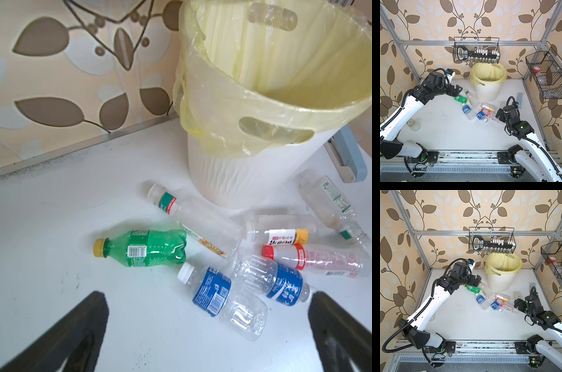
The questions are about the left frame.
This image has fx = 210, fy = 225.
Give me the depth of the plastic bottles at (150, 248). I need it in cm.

The estimated depth of the plastic bottles at (150, 248) from the camera is 36.6 centimetres.

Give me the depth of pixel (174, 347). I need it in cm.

The estimated depth of pixel (174, 347) from the camera is 35.4 centimetres.

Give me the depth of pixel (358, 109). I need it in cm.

The estimated depth of pixel (358, 109) from the camera is 20.3 centimetres.

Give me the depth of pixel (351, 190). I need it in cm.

The estimated depth of pixel (351, 190) from the camera is 49.7 centimetres.

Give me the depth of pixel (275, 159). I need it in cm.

The estimated depth of pixel (275, 159) from the camera is 27.1 centimetres.

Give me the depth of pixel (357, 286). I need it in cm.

The estimated depth of pixel (357, 286) from the camera is 39.7 centimetres.

